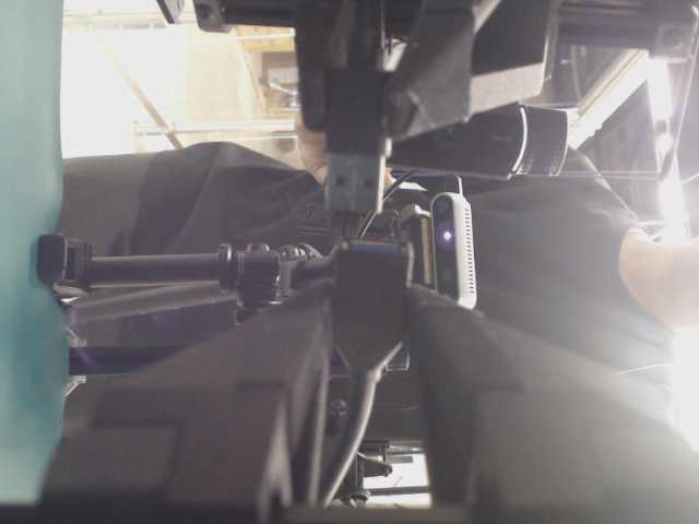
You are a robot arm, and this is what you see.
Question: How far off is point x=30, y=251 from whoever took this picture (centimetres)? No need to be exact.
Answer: 49

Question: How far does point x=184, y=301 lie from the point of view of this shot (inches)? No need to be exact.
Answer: 28

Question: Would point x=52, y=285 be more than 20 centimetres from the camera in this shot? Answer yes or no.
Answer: yes

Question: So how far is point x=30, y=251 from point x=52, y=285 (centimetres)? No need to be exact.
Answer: 4

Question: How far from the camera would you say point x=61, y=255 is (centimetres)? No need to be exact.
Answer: 52

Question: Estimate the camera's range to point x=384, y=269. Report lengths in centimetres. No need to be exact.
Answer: 16

